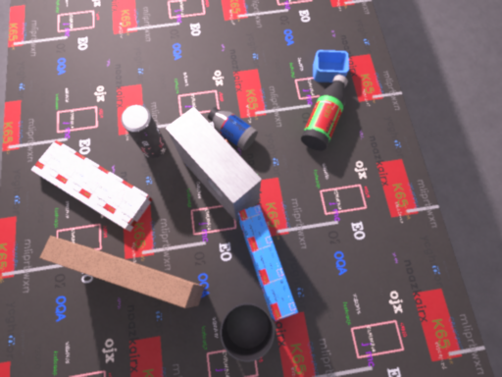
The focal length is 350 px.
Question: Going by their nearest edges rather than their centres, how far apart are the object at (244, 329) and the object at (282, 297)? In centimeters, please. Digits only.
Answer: 0.5

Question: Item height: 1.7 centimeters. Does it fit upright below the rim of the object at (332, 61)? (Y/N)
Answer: Y

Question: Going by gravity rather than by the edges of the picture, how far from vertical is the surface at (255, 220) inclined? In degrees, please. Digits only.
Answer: 90

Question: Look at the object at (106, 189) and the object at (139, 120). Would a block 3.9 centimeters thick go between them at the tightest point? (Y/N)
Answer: Y

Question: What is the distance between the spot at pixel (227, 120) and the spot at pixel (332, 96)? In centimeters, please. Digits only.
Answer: 22.4

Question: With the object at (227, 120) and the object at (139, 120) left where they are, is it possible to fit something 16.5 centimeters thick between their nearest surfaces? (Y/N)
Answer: N

